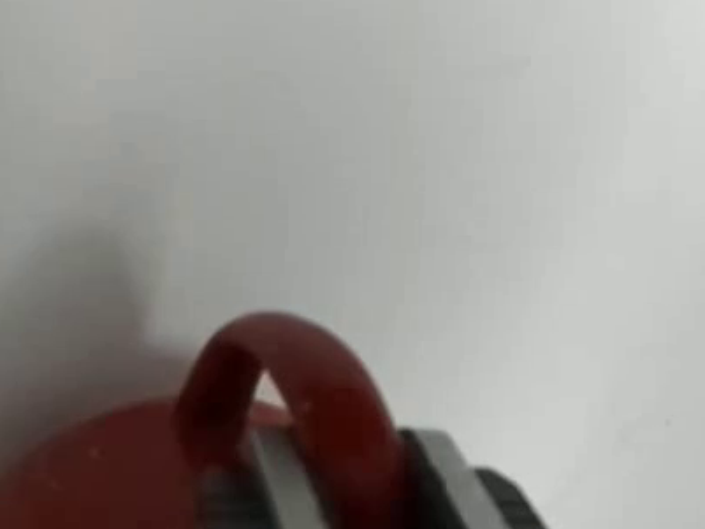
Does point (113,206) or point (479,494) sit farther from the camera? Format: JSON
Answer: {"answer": "point (113,206)"}
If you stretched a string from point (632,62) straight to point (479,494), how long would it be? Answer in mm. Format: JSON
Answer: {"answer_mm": 122}
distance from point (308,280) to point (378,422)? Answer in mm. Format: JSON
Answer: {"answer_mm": 76}
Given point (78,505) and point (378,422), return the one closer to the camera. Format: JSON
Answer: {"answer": "point (378,422)"}
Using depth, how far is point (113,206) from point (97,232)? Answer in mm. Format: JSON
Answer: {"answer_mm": 5}
